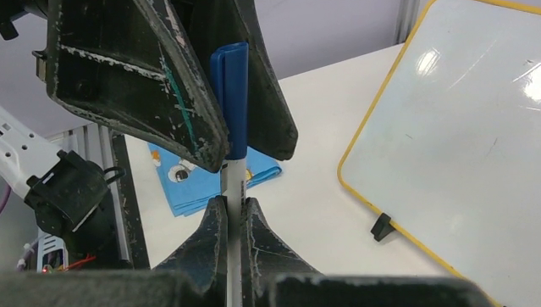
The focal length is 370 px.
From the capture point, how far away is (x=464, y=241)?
417 mm

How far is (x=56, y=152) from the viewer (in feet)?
1.361

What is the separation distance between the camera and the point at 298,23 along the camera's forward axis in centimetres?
80.1

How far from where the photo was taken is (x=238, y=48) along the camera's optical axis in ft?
0.409

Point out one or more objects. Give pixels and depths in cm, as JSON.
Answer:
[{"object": "marker", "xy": [231, 183], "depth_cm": 13.1}]

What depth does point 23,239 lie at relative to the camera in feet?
1.724

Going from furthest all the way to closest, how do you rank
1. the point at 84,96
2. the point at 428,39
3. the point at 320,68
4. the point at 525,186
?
the point at 320,68
the point at 428,39
the point at 525,186
the point at 84,96

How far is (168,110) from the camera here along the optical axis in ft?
0.416

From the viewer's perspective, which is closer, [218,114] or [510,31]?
[218,114]

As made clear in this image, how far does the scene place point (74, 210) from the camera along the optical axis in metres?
0.409

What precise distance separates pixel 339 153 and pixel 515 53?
27.7 centimetres

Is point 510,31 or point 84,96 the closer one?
point 84,96

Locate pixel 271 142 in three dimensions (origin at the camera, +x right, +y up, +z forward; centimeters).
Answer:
(0.0, 0.4, 15.0)

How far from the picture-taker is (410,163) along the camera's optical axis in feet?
1.541

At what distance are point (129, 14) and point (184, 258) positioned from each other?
0.096m

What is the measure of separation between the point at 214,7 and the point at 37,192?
1.117ft

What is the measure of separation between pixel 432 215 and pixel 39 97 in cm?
68.7

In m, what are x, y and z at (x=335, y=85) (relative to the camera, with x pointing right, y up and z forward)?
(0.133, 0.140, 0.772)
